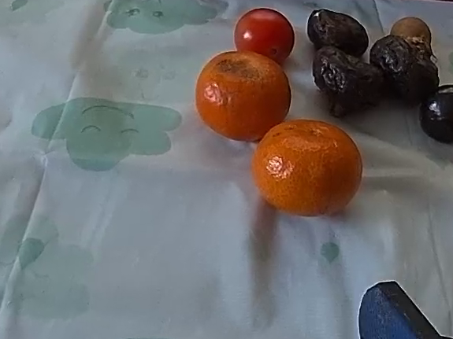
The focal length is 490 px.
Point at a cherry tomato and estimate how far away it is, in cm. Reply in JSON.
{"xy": [262, 29], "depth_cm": 23.2}
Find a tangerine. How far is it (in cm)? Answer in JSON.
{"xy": [240, 90], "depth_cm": 19.7}
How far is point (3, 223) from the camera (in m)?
0.20
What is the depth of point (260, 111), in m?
0.20
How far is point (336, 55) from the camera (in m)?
0.21
